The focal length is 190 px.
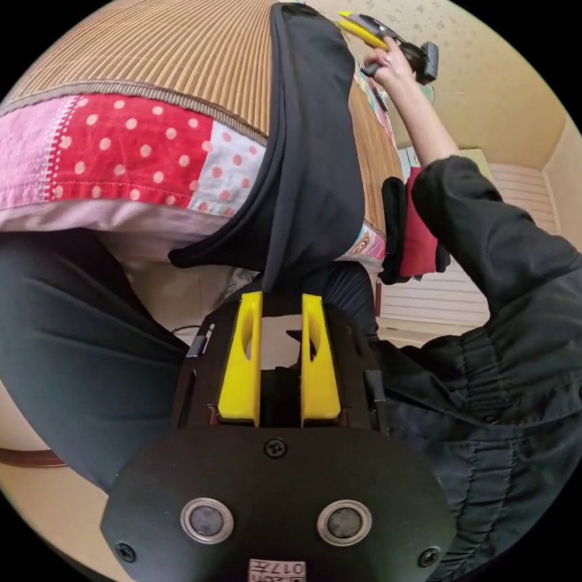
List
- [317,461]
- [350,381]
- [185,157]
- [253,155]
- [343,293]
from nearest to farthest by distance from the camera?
[317,461] → [350,381] → [185,157] → [253,155] → [343,293]

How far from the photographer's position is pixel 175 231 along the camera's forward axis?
0.567 feet

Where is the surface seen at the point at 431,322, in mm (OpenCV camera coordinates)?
(1841, 393, 2103)

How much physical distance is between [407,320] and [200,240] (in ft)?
8.94

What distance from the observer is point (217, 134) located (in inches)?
4.92

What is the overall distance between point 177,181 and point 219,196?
0.141ft

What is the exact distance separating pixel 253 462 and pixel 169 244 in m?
0.24

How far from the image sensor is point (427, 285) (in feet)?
6.88

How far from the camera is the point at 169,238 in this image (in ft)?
0.61

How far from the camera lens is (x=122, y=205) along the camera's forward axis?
4.15 inches

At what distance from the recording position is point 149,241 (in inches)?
7.15

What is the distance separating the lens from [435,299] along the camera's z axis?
204.3cm

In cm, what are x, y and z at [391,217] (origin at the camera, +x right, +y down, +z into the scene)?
(32.9, -24.1, 55.7)

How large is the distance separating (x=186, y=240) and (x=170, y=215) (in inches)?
2.18

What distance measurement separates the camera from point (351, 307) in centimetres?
51.9

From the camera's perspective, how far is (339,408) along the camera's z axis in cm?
6.1

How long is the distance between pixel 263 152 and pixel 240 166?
0.113 ft

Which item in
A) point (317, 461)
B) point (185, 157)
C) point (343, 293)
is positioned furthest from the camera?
point (343, 293)

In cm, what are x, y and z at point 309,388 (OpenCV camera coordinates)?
(0.8, 3.7, 6.8)

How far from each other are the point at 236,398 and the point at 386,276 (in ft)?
2.36

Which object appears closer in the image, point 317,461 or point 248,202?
point 317,461

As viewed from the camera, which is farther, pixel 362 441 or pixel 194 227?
pixel 194 227

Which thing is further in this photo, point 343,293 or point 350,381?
point 343,293
